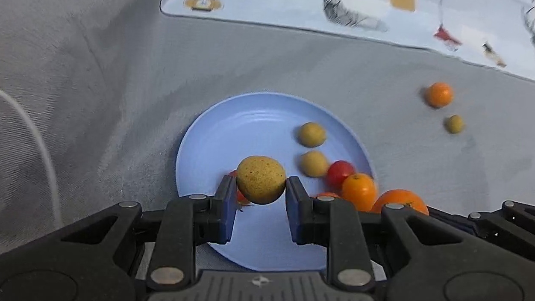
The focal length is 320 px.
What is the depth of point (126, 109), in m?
0.317
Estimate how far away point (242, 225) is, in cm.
26.5
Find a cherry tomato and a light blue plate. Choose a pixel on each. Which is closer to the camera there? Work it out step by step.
Cherry tomato: pixel (339, 171), depth ~ 29.8 cm
Light blue plate: pixel (242, 126), depth ~ 33.2 cm
Depths: 29.8 < 33.2
Answer: cherry tomato
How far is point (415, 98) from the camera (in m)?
0.427
